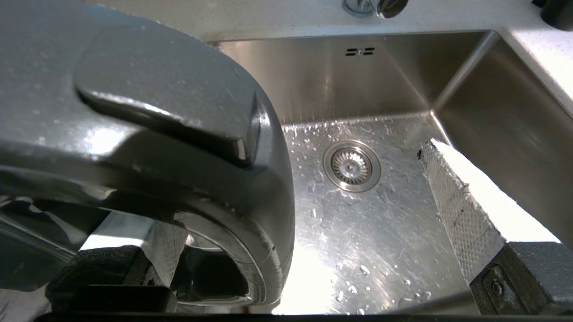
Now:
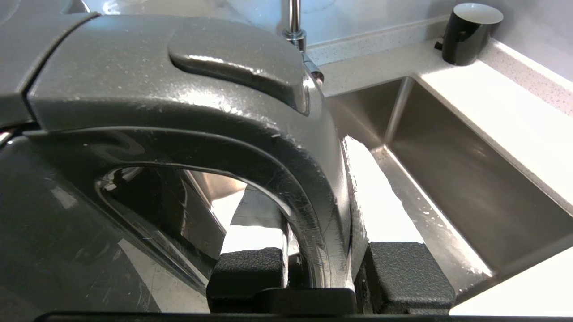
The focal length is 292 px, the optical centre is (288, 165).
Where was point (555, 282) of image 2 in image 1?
out of view
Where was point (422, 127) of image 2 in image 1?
[490, 96]
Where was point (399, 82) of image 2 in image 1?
[480, 35]
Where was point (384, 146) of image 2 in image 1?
[431, 112]
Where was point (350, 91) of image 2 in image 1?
[422, 32]
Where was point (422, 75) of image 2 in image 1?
[512, 32]
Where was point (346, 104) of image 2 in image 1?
[412, 49]
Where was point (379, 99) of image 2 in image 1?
[449, 53]
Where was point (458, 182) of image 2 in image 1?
[516, 167]
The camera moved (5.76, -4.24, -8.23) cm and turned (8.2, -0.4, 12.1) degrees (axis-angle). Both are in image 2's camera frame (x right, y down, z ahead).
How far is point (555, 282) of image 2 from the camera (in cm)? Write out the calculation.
Match in image 1: out of view, so can't triangulate
Estimated depth ≈ 34.5 cm
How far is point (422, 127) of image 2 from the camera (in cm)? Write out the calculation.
Match in image 1: (490, 96)
Lens distortion: small
Without the rotation = (490, 96) rotated by (-8.2, 0.4, -12.1) degrees = (472, 99)
Parallax in x = 472 - 422 = 50 px
Pixels from centre = 472 - 288 = 184 px
Depth = (focal length · move right - pixels from centre · move ahead) / parallax = (292 · 5.76 - 184 · (-8.23)) / 50 = (1681.92 - (-1514.32)) / 50 = 3196.24 / 50 = 63.9 cm
